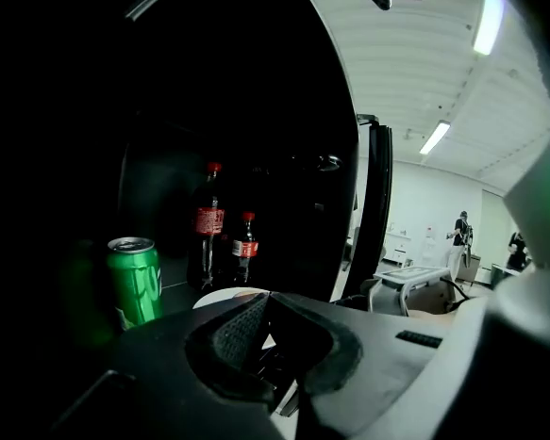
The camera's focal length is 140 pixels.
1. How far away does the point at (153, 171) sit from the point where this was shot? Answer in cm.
22.7 cm
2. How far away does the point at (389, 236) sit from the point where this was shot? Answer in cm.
296.9 cm
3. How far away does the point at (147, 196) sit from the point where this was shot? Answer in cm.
22.3 cm
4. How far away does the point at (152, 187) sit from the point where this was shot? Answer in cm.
23.0 cm
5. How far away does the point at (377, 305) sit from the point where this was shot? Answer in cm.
10.3 cm
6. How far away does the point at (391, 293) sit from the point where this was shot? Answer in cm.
11.0 cm
